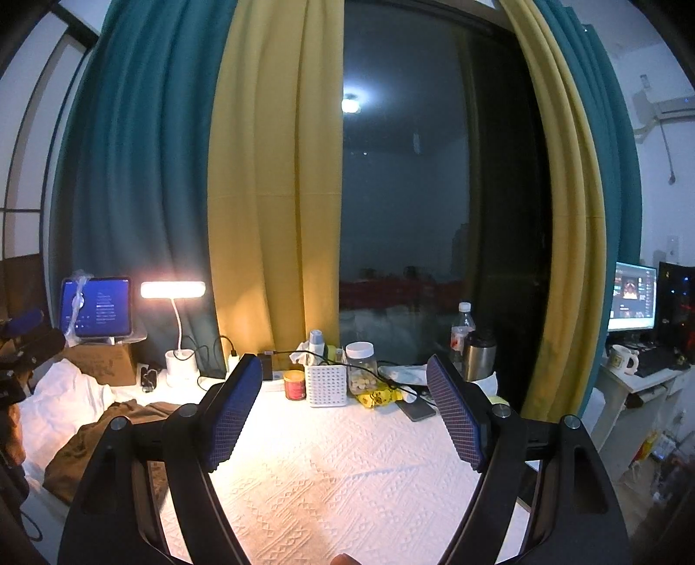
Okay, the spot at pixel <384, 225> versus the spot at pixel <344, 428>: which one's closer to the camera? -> the spot at pixel <344, 428>
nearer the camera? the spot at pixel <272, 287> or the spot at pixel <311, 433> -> the spot at pixel <311, 433>
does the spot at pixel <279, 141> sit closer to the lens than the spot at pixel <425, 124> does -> yes
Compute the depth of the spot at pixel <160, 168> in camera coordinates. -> around 49.7cm
